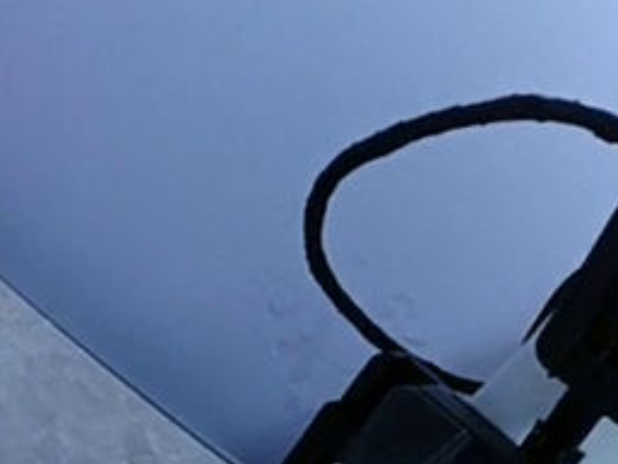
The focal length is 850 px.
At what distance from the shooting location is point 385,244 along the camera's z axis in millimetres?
704

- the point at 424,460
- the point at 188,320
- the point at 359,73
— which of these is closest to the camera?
the point at 424,460

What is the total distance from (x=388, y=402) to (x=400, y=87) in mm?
522

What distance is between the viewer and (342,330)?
0.725 meters

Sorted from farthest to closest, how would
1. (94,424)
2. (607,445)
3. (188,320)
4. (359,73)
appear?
(188,320) → (359,73) → (94,424) → (607,445)

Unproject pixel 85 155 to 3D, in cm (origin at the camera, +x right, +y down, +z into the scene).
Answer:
(-21.0, -7.2, 77.9)

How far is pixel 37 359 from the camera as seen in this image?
0.651 meters

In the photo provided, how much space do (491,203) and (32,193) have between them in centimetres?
43.6

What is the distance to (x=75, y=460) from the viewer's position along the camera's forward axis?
572 millimetres

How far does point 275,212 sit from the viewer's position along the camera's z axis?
73.0 cm

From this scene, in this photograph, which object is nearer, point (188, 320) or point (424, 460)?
point (424, 460)

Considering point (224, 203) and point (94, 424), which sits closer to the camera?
point (94, 424)

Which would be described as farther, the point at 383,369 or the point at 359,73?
the point at 359,73

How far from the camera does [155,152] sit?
757mm

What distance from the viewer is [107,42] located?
760mm

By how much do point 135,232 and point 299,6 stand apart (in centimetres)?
25.1

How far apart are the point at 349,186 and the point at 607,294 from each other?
21.18 inches

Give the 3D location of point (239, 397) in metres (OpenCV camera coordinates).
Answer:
(-0.065, 0.149, 0.762)

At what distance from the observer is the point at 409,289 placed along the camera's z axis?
0.704 metres

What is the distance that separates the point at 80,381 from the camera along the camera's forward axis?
663mm

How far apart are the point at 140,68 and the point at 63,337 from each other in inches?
9.70

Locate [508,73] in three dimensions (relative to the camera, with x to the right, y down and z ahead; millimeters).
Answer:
(157, -128, 658)

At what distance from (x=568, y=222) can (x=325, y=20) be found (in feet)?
0.854
